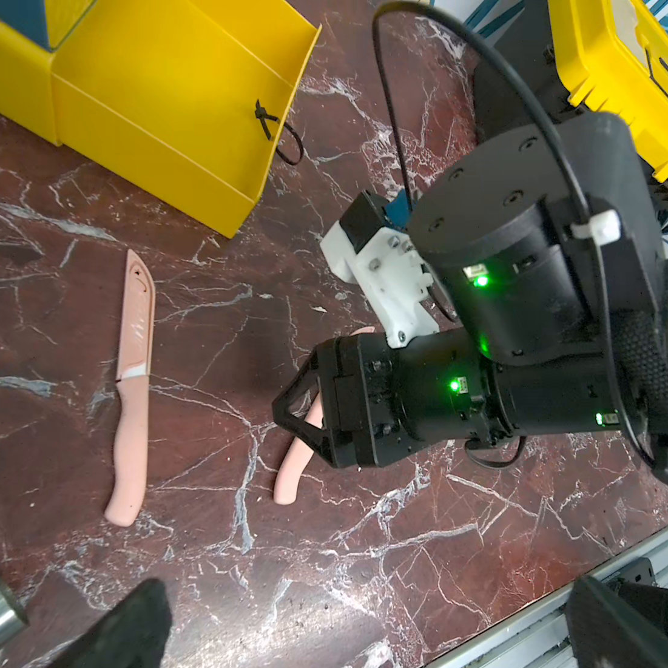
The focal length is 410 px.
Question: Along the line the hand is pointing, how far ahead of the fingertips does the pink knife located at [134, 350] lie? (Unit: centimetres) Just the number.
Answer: 18

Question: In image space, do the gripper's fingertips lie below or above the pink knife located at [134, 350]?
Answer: below

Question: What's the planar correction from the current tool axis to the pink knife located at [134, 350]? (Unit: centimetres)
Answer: left: 15 and down: 3

